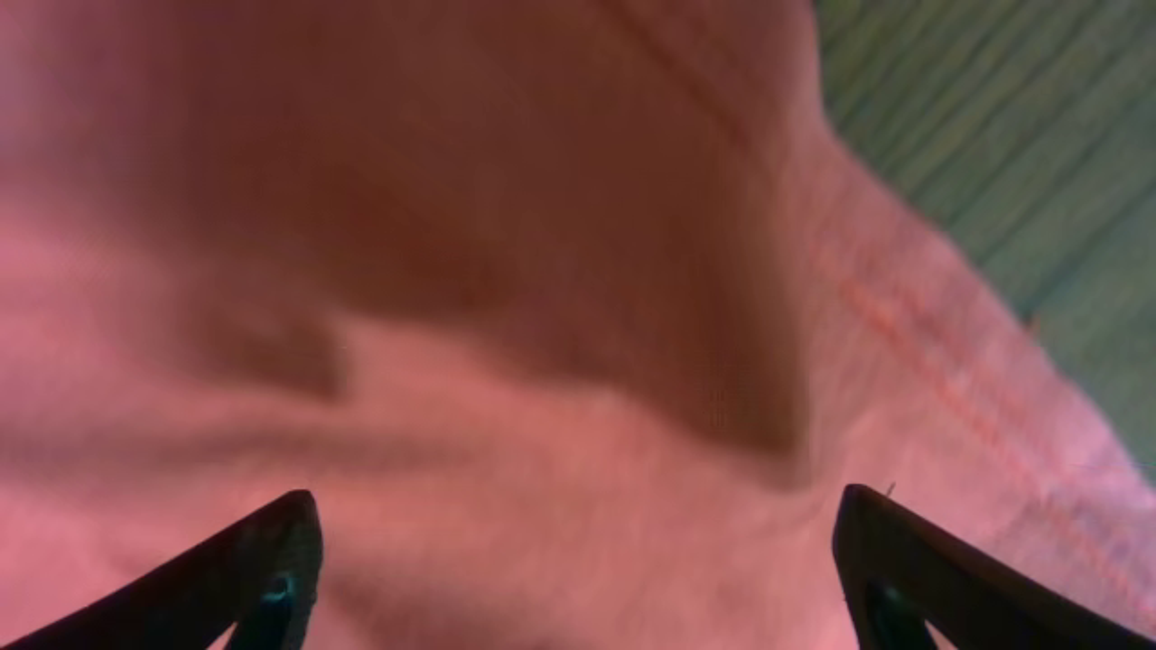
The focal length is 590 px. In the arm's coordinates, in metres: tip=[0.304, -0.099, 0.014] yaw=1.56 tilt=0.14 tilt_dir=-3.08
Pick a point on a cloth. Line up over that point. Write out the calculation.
Cloth: pixel (459, 259)
Where the gripper would land: (574, 456)
Gap right in the picture ≈ -0.020 m
Gap up in the picture ≈ 0.041 m
Picture right, in the arm's axes = (cos(yaw), sin(yaw)) = (cos(1.56), sin(1.56)) = (0.011, 1.000)
Picture up, in the arm's axes = (-sin(yaw), cos(yaw)) = (-1.000, 0.011)
Move = gap right × picture right + gap up × picture up = -0.020 × (0.011, 1.000) + 0.041 × (-1.000, 0.011) = (-0.041, -0.020) m
Target = tip + move = (0.304, -0.099) + (-0.041, -0.020) = (0.263, -0.119) m
Distance to move = √((-0.041)² + (-0.020)²) = 0.046 m
Lined up to begin with (within 0.02 m)? 0.046 ≥ 0.02, so no
